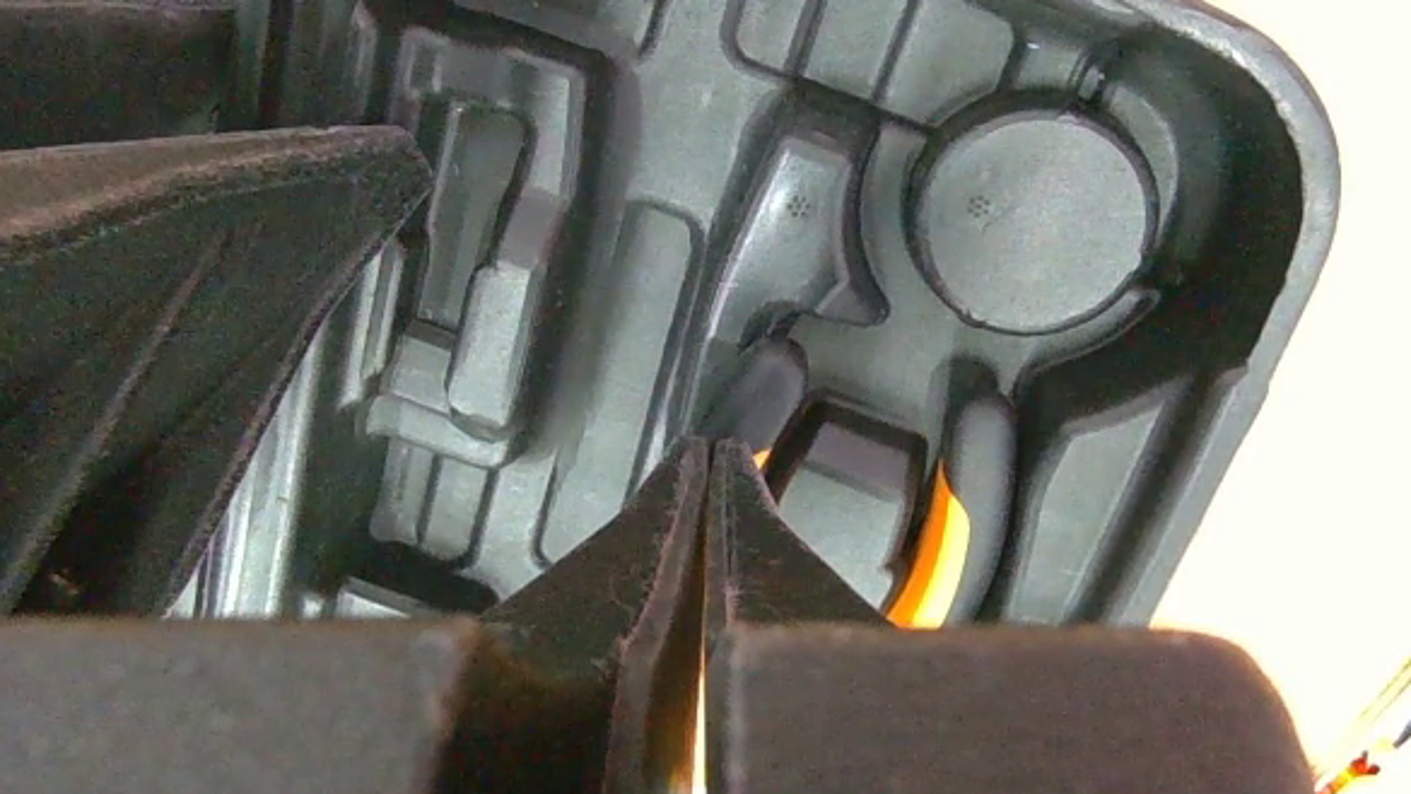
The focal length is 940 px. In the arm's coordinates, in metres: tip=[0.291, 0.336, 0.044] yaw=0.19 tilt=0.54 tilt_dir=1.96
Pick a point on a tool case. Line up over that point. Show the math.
Tool case: at (838, 172)
Going straight down, the gripper lands at: (734, 402)
Offset right in the image ≈ 0.019 m
Offset up in the image ≈ 0.045 m
Image right, in the arm's axes = (cos(yaw), sin(yaw)) = (cos(0.19), sin(0.19)) = (0.982, 0.189)
Image up, in the arm's axes = (-sin(yaw), cos(yaw)) = (-0.189, 0.982)
Move = offset right * image right + offset up * image up = 0.019 * (0.982, 0.189) + 0.045 * (-0.189, 0.982) = (0.010, 0.048) m
New position = tip + move = (0.291, 0.336) + (0.010, 0.048) = (0.301, 0.384) m
Distance to move = sqrt(0.010^2 + 0.048^2) = 0.049 m
Lined up to begin with (within 0.02 m)? 0.049 >= 0.02, so no
